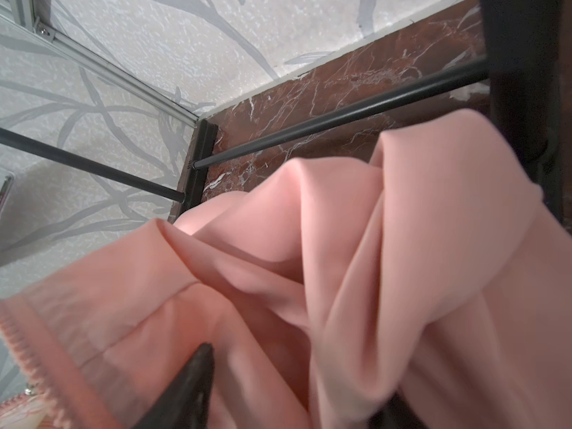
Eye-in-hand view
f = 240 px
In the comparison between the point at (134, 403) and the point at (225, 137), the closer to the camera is the point at (134, 403).
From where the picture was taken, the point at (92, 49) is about 22.3 inches away.
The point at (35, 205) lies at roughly 21.7 inches from the camera.
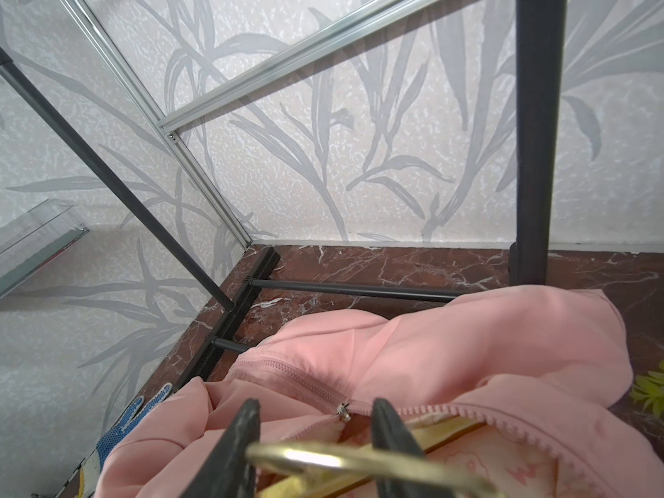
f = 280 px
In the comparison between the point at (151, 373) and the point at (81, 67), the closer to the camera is the point at (81, 67).
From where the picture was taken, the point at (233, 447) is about 2.7 inches away.
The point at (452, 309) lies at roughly 9.4 inches from the camera.
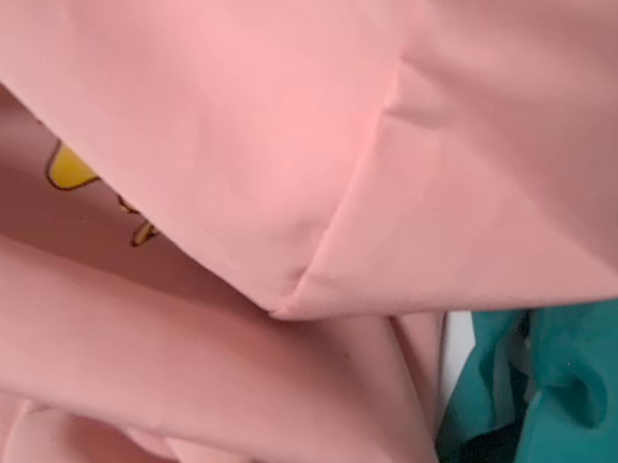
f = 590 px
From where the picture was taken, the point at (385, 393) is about 5.2 inches away.
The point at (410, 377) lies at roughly 5.3 inches from the camera.
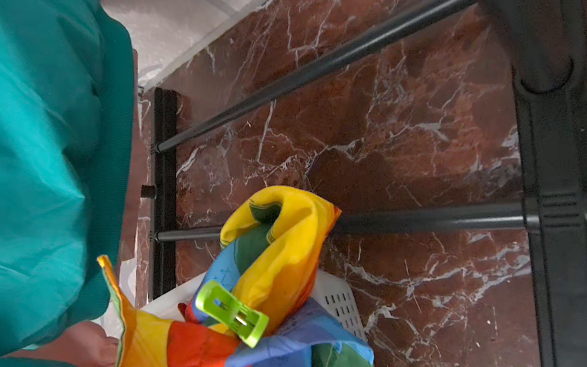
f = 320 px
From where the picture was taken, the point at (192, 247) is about 21.2 inches away.
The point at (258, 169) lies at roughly 17.5 inches from the camera.
